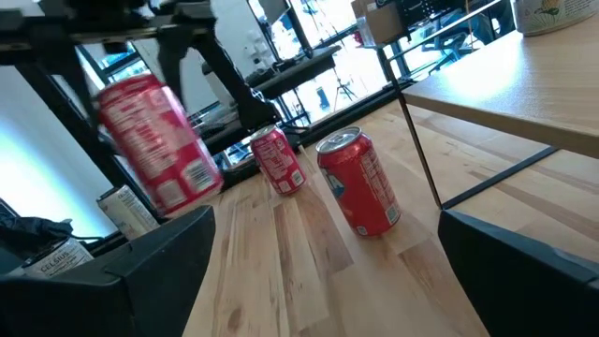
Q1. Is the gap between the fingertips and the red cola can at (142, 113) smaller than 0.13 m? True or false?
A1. false

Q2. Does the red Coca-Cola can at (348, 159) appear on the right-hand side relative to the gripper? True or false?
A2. true

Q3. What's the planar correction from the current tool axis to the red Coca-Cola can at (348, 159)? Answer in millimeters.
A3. 33 mm to the right, 46 mm down

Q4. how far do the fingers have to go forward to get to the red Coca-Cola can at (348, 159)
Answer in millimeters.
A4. 204 mm

